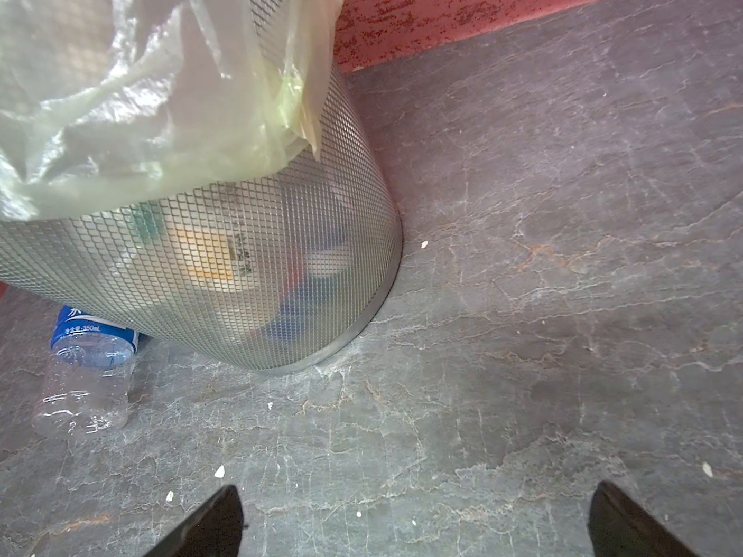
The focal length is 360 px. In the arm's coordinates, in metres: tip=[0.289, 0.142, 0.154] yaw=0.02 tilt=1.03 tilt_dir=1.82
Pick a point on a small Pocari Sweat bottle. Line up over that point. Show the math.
Small Pocari Sweat bottle: pixel (87, 378)
Going straight down, the gripper lands at: (493, 515)
Error right in the picture ≈ -0.328 m
Error up in the picture ≈ 0.100 m
Picture right, in the arm's axes = (cos(yaw), sin(yaw)) = (cos(0.02), sin(0.02)) = (1.000, 0.020)
Picture up, in the arm's axes = (-sin(yaw), cos(yaw)) = (-0.020, 1.000)
Move = error right · picture right + error up · picture up = -0.328 · (1.000, 0.020) + 0.100 · (-0.020, 1.000) = (-0.330, 0.093) m
Goal = tip + move = (0.289, 0.142) + (-0.330, 0.093) = (-0.041, 0.235) m
Distance to move = √((-0.330)² + 0.093²) = 0.343 m
Lined up before the move (within 0.02 m)? 0.343 ≥ 0.02, so no
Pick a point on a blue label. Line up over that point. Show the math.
Blue label: pixel (73, 321)
Going straight down, the gripper lands at: (493, 515)
Error right in the picture ≈ -0.355 m
Error up in the picture ≈ 0.150 m
Picture right, in the arm's axes = (cos(yaw), sin(yaw)) = (cos(0.02), sin(0.02)) = (1.000, 0.020)
Picture up, in the arm's axes = (-sin(yaw), cos(yaw)) = (-0.020, 1.000)
Move = error right · picture right + error up · picture up = -0.355 · (1.000, 0.020) + 0.150 · (-0.020, 1.000) = (-0.358, 0.143) m
Goal = tip + move = (0.289, 0.142) + (-0.358, 0.143) = (-0.069, 0.285) m
Distance to move = √((-0.358)² + 0.143²) = 0.386 m
Lined up before the move (within 0.02 m)? 0.386 ≥ 0.02, so no
